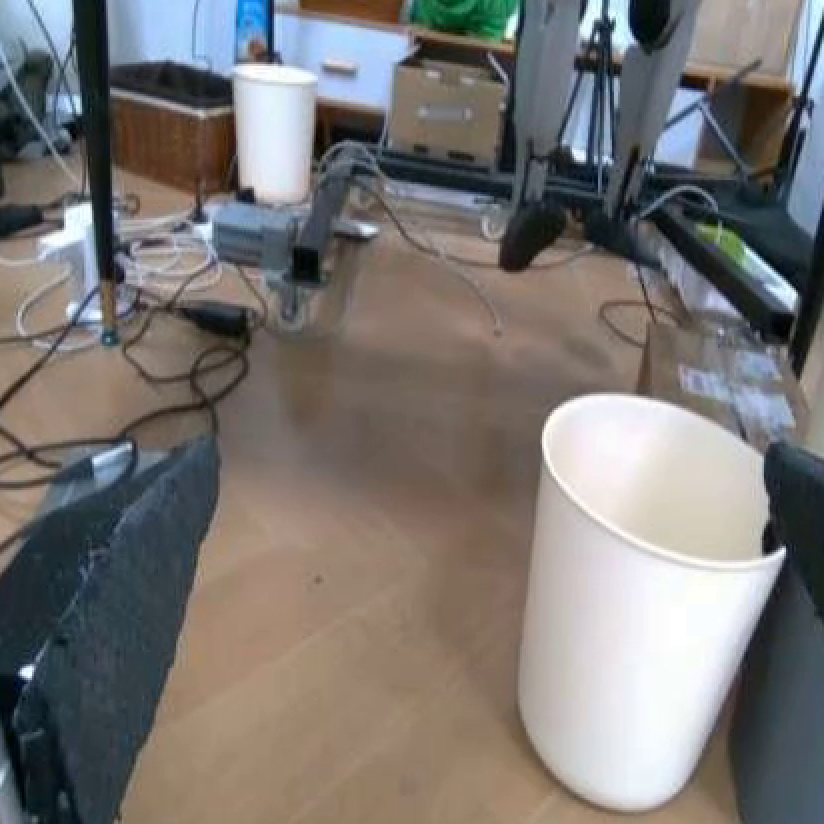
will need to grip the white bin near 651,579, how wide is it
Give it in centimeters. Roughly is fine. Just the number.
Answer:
19
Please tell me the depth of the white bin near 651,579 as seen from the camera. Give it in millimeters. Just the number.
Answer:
504
